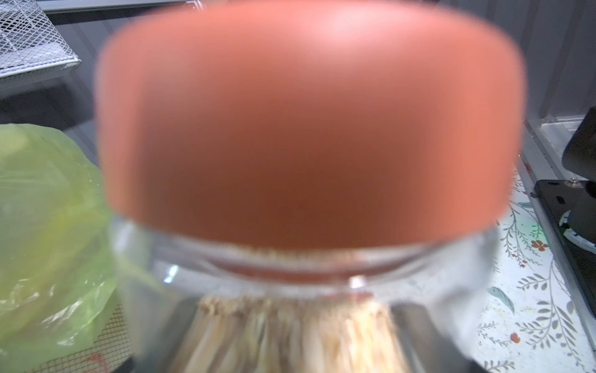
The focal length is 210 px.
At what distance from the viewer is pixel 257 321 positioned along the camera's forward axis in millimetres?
64

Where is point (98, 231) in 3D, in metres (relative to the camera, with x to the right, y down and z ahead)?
(-0.161, 0.034, 0.168)

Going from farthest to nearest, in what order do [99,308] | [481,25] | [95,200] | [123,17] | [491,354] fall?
[123,17], [481,25], [491,354], [95,200], [99,308]

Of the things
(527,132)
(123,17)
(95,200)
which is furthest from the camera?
(123,17)

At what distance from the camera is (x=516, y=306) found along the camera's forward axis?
227mm

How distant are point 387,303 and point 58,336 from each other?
0.623 ft

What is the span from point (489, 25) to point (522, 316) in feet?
1.552

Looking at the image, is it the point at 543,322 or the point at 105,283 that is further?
the point at 543,322

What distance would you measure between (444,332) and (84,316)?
205mm

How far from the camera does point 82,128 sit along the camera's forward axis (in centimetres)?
43.3

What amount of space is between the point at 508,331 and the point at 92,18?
82.3 cm

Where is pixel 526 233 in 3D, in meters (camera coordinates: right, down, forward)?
(0.310, 0.060, 0.283)

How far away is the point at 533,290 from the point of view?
23.3 centimetres

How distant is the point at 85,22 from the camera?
1.391ft

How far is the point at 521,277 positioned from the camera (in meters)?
0.247

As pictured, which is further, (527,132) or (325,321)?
(527,132)

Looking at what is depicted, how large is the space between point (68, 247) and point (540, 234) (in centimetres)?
49.9

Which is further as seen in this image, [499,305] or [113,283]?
[499,305]

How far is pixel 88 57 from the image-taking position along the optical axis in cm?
43.4

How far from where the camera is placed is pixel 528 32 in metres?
0.390

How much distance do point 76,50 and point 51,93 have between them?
96 mm

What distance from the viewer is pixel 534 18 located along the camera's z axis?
1.240ft

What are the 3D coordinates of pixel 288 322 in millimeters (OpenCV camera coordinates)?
(-3, 37, 61)
